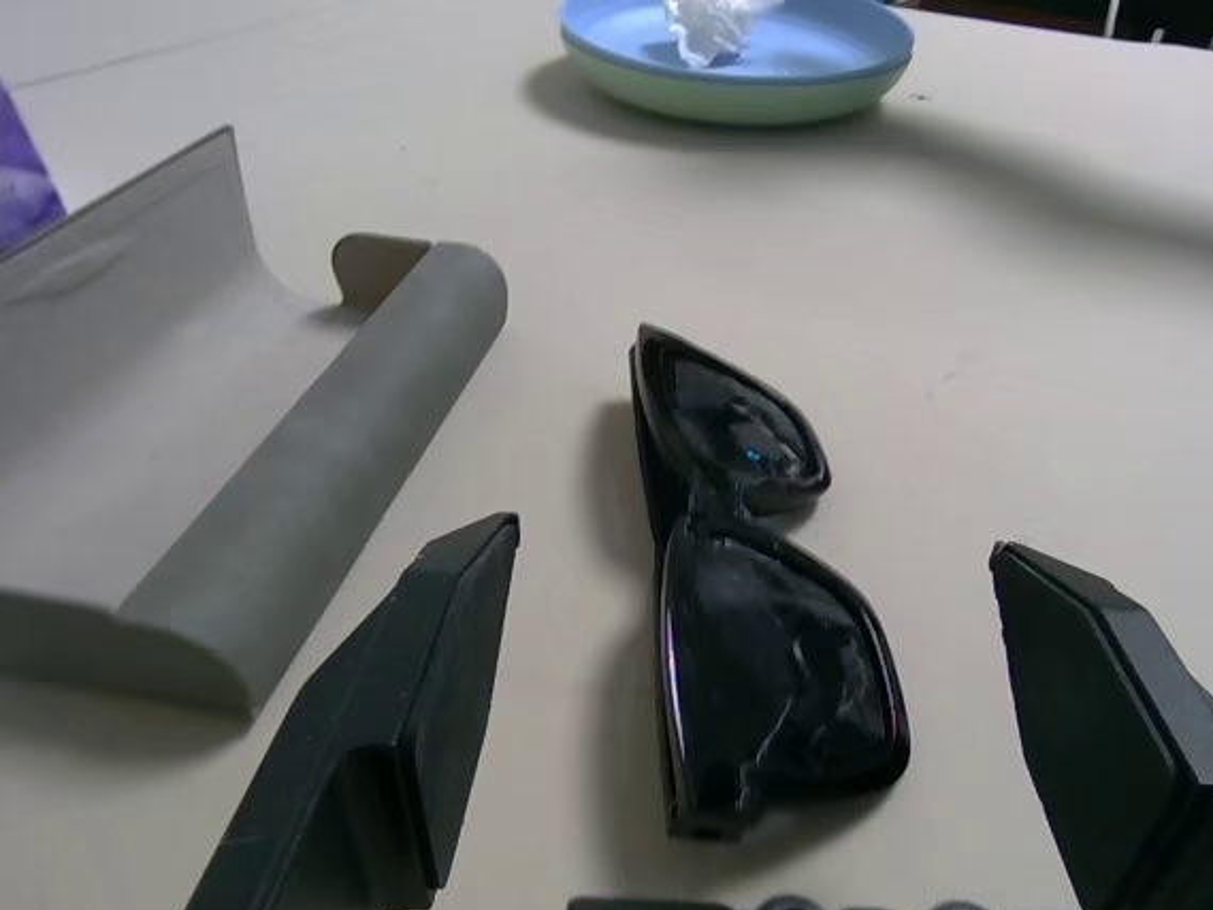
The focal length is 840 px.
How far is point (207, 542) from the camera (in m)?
0.165
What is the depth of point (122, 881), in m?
0.146
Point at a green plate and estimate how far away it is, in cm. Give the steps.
Pixel: (738, 96)
Edges: (576, 62), (909, 62)
Size in pixels = 909 − 576 = 333 px
True size ≈ 17.2 cm
Depth = focal length × true size / size in pixels = 840 × 17.2 / 333 = 43.4 cm
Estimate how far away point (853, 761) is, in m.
0.161
